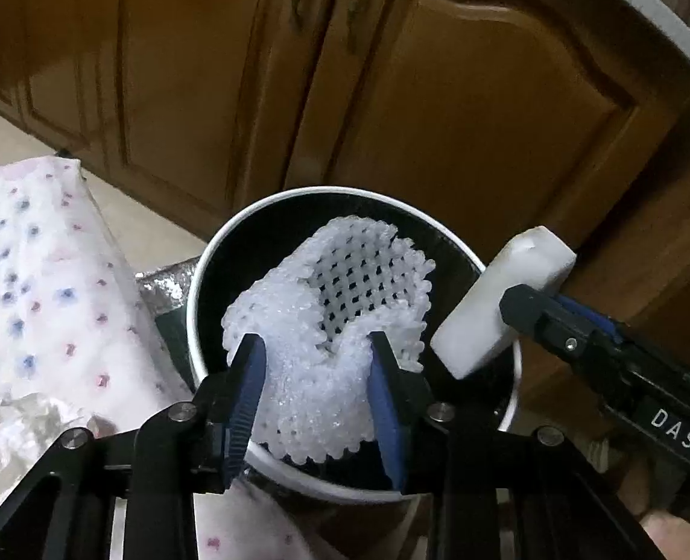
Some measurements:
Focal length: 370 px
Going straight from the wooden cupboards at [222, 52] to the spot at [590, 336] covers 21.7 in.
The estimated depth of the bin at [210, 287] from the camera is 7.5 in.
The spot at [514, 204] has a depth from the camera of 18.7 in.
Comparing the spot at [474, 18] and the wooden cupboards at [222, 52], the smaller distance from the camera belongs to the spot at [474, 18].
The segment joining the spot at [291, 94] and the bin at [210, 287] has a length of 15.1 in.
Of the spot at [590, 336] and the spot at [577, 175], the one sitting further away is the spot at [577, 175].
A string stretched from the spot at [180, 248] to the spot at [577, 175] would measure 30.4 in.
